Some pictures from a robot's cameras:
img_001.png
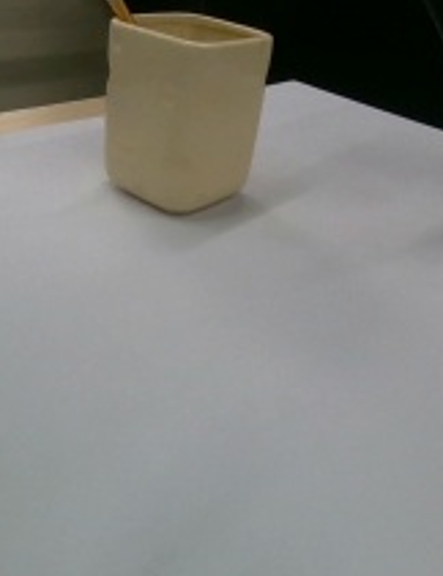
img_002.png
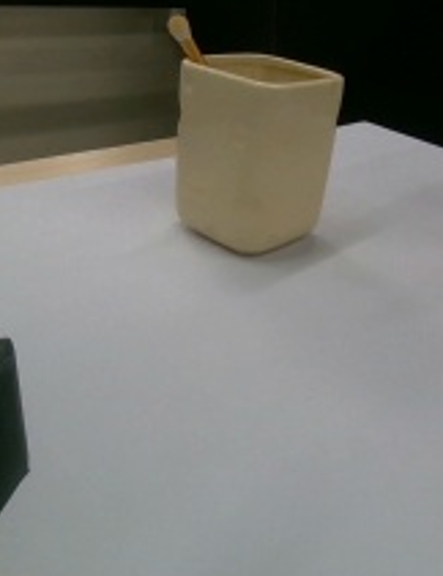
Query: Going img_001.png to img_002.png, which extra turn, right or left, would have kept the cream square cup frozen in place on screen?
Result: right
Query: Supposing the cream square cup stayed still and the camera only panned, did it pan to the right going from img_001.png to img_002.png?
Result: no
